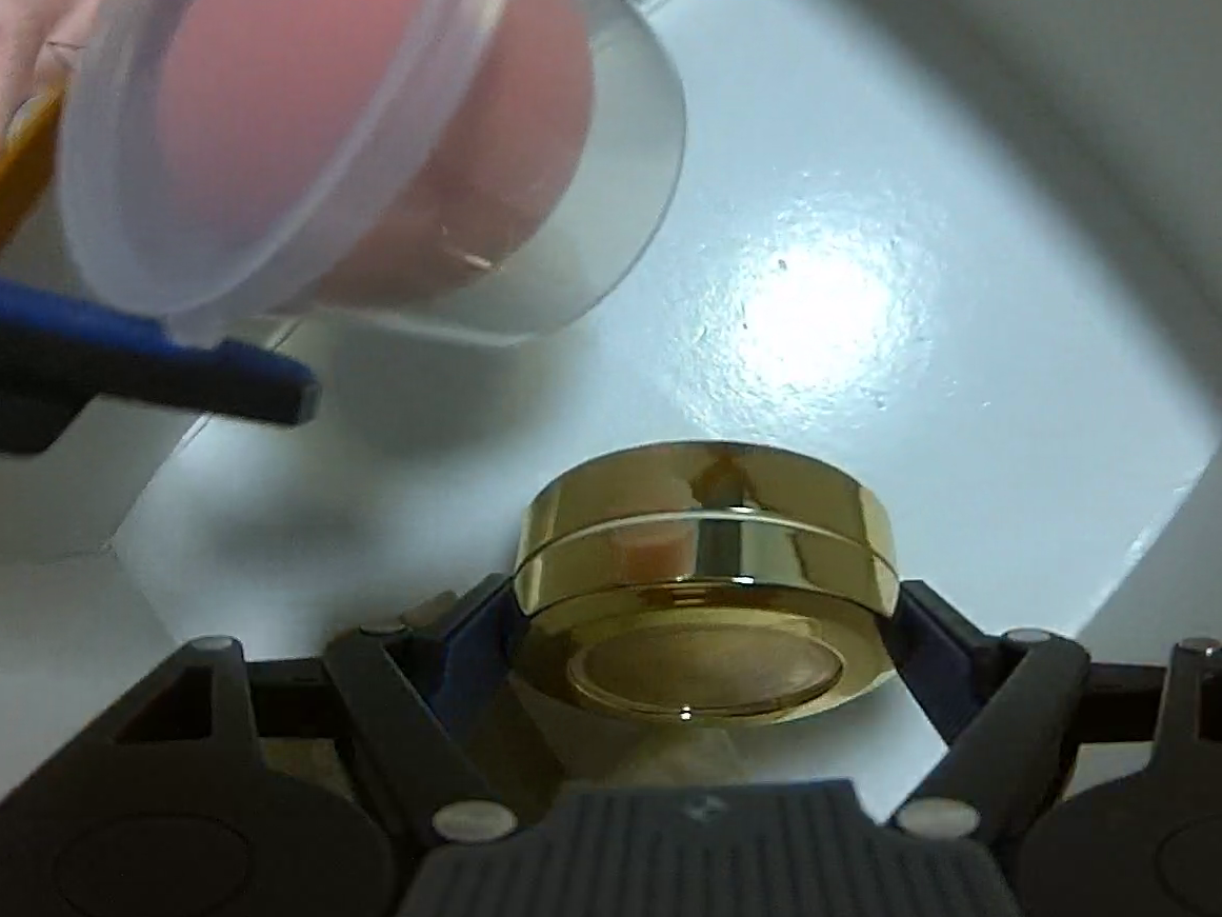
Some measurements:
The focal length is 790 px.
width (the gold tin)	6 cm
